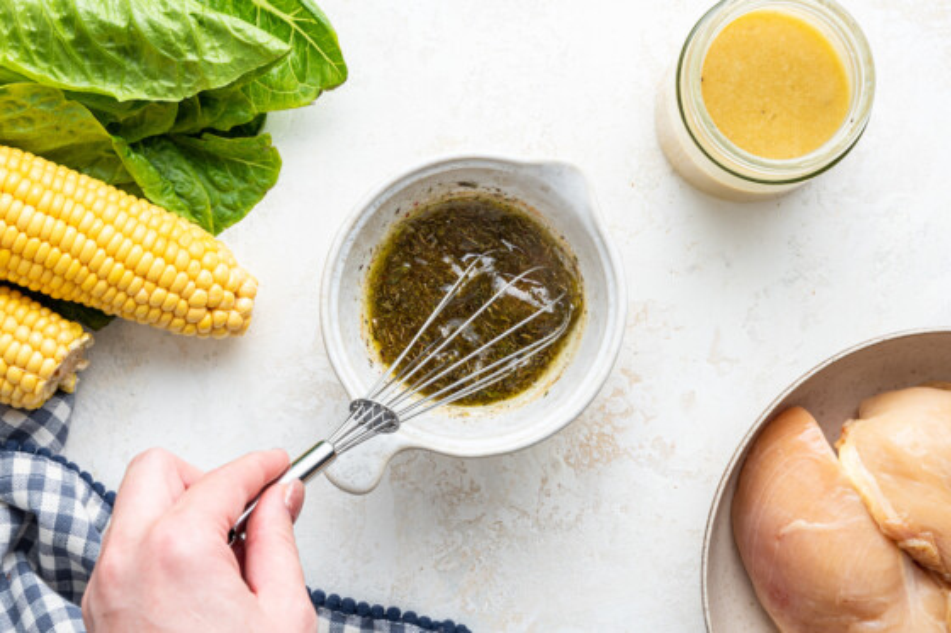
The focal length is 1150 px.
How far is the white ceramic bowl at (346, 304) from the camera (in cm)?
48.8
